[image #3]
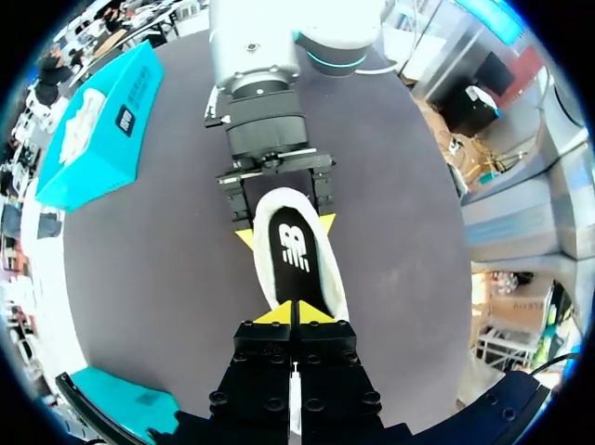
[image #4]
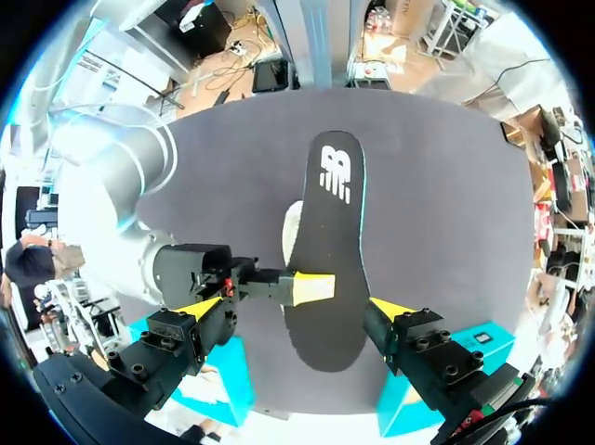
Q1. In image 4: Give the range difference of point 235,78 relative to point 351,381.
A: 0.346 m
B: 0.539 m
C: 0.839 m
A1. C

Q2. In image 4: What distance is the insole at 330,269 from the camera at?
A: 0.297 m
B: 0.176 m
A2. B

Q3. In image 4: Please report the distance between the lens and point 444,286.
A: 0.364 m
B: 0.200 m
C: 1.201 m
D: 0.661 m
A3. A

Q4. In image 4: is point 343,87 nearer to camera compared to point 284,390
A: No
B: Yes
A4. A

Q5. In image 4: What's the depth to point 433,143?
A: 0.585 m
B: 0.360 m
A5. B

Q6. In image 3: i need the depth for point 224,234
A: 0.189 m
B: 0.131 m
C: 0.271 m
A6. C

